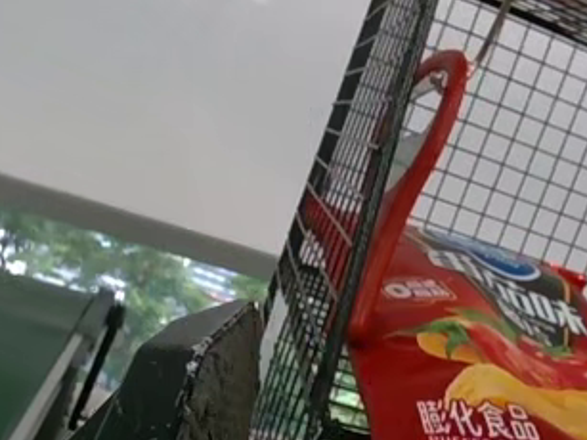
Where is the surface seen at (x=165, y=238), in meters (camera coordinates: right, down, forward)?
(-0.130, 0.020, 0.793)

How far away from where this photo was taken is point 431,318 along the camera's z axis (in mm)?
220

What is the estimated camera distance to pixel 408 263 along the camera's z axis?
260 millimetres

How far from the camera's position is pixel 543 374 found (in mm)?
216

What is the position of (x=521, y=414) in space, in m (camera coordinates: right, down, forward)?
(0.056, 0.048, 0.178)

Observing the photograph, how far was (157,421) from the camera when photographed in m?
0.07

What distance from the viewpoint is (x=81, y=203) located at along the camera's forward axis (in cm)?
77.9

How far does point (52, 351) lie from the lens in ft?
1.58

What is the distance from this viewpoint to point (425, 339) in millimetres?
208

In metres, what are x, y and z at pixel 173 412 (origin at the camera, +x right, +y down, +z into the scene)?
(-0.011, 0.018, 0.071)

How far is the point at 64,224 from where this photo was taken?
0.80m

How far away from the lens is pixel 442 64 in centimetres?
23.0
